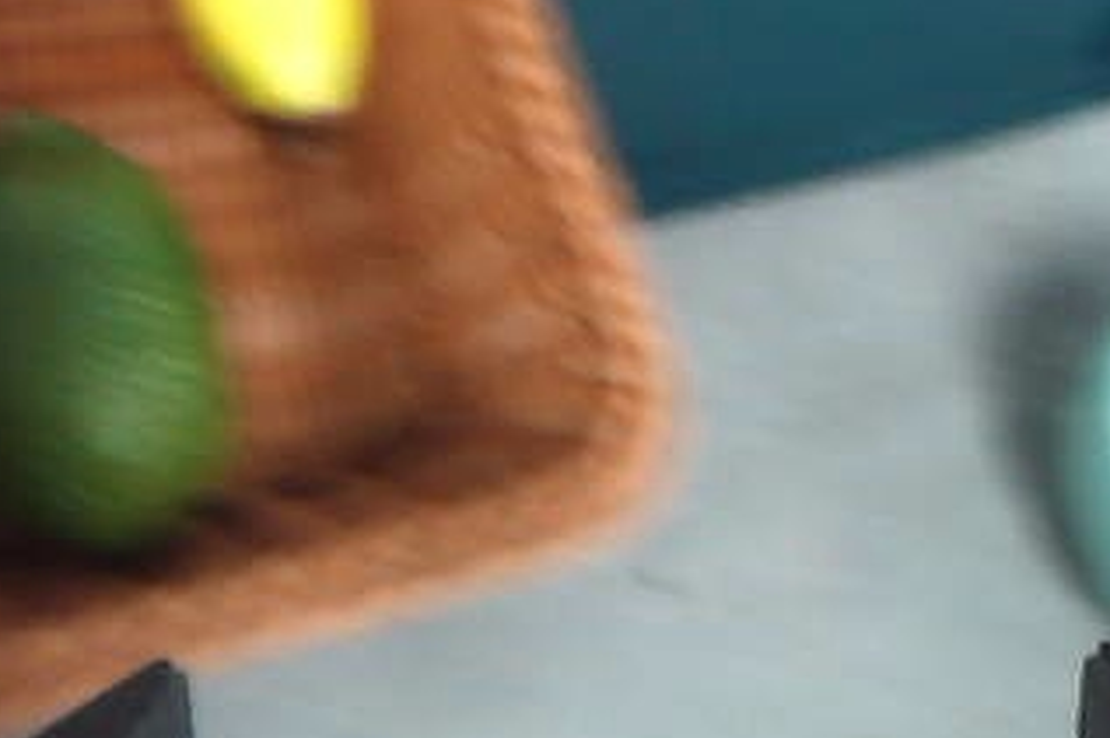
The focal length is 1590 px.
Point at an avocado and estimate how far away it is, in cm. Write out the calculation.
Pixel: (75, 334)
Edges: (28, 118), (125, 555)
Span in pixels = sqrt((125 - 28)^2 + (555 - 118)^2) = 448 px
Actual span ≈ 8.7 cm
Distance = focal length * actual span / span in pixels = 1590 * 8.7 / 448 = 30.9 cm
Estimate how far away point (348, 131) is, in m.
0.376
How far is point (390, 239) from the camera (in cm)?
37.0
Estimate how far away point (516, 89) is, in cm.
33.7
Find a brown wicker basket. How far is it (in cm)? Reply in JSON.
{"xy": [516, 355], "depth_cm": 34.4}
